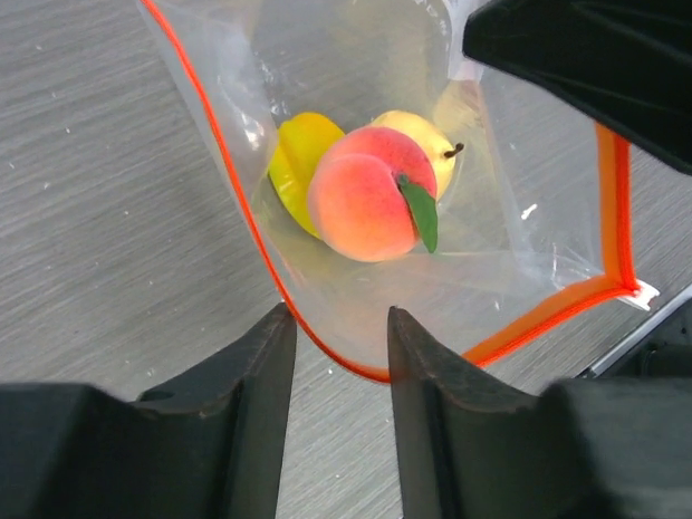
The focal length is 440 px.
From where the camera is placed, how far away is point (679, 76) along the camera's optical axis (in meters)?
0.108

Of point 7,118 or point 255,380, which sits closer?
point 255,380

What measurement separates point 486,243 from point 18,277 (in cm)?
35.7

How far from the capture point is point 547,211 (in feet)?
1.356

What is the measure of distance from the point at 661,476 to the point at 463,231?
0.365 meters

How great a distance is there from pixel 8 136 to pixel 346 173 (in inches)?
9.48

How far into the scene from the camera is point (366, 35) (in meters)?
0.385

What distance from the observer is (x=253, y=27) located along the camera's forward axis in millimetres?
357

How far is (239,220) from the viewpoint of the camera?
334 millimetres

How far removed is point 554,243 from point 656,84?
0.322 metres

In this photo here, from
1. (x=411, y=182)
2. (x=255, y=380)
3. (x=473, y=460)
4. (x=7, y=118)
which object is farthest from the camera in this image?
(x=7, y=118)

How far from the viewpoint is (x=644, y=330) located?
0.425 m

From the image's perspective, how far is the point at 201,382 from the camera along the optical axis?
8.1cm

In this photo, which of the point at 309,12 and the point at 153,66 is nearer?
the point at 153,66

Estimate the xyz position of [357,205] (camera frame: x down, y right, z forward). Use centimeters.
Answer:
(-2.9, 0.6, 24.0)

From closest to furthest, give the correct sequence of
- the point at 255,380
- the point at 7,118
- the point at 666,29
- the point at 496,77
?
the point at 255,380, the point at 666,29, the point at 7,118, the point at 496,77

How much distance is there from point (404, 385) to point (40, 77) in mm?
346

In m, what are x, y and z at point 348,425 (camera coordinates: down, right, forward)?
(0.128, 0.002, 0.335)

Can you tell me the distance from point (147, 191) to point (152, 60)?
0.336 feet

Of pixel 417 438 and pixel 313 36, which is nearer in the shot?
pixel 417 438

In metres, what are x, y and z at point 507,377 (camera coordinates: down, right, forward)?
(0.103, 0.140, 0.378)

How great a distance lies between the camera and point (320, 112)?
1.192ft

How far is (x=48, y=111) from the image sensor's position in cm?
30.6
